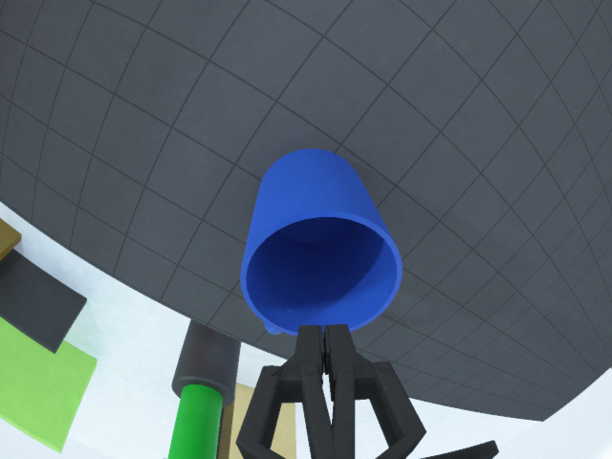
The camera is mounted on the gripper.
Comparing how far the point at (440, 162) and the point at (160, 399) are from the camera, the nearer is the point at (440, 162).
The estimated depth of the mug at pixel (319, 250) from the camera is 260 millimetres.
The point at (279, 152) lies at roughly 233 millimetres from the camera.
The distance between the lens and the point at (188, 154) is 229 millimetres.
Of the point at (296, 259) and the point at (50, 278), the one sitting further away is the point at (50, 278).
